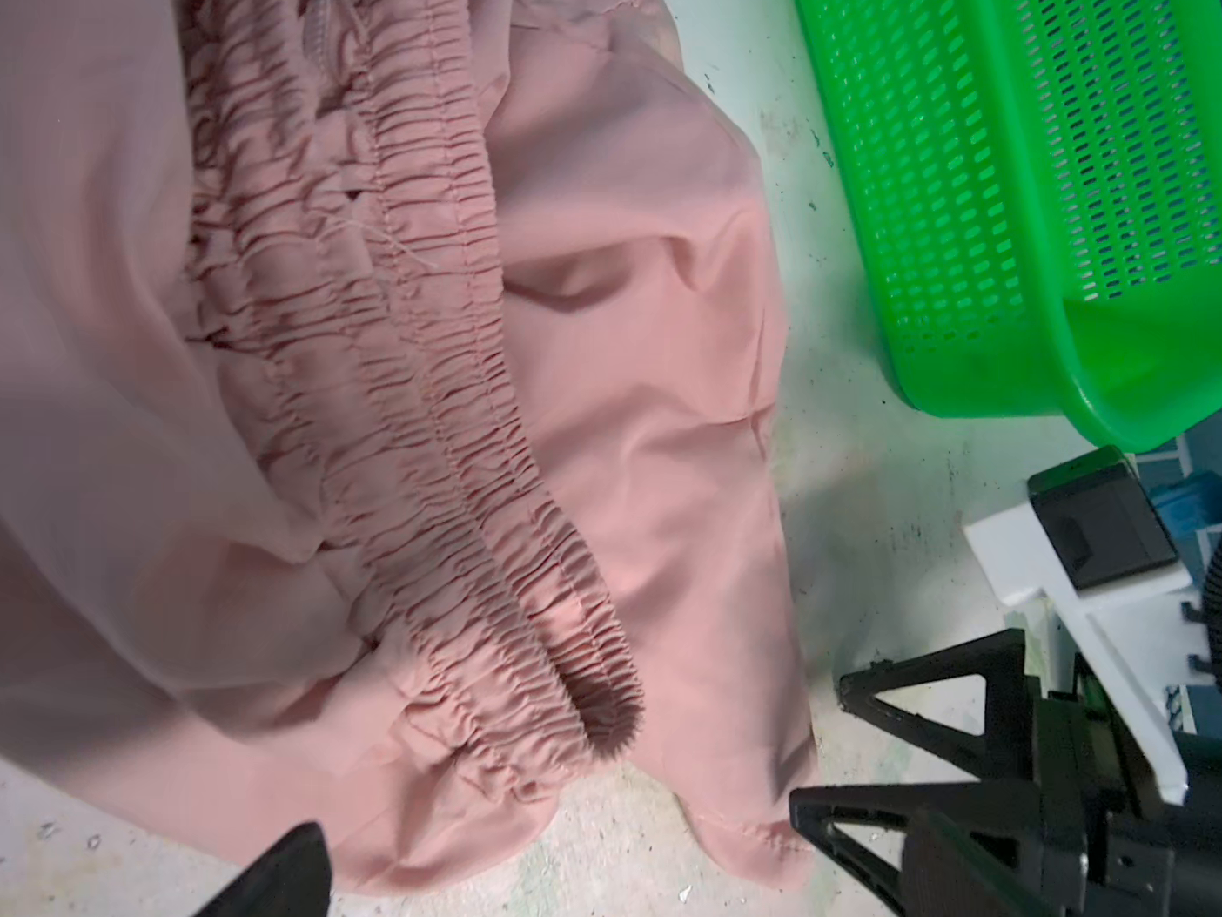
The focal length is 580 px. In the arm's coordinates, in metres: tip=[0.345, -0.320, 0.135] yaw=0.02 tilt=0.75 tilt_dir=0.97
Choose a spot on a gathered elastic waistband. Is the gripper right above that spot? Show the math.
Gathered elastic waistband: pixel (434, 406)
Where the gripper would land: (476, 732)
Gap right in the image ≈ -0.015 m
Gap up in the image ≈ 0.082 m
Image right, in the arm's axes = (cos(yaw), sin(yaw)) = (cos(0.02), sin(0.02)) = (1.000, 0.020)
Image up, in the arm's axes = (-sin(yaw), cos(yaw)) = (-0.020, 1.000)
Move = gap right × image right + gap up × image up = -0.015 × (1.000, 0.020) + 0.082 × (-0.020, 1.000) = (-0.017, 0.082) m
Target = tip + move = (0.345, -0.320) + (-0.017, 0.082) = (0.328, -0.238) m
Distance to move = √((-0.017)² + 0.082²) = 0.084 m
Lined up (within 0.02 m)? 0.084 ≥ 0.02, so no
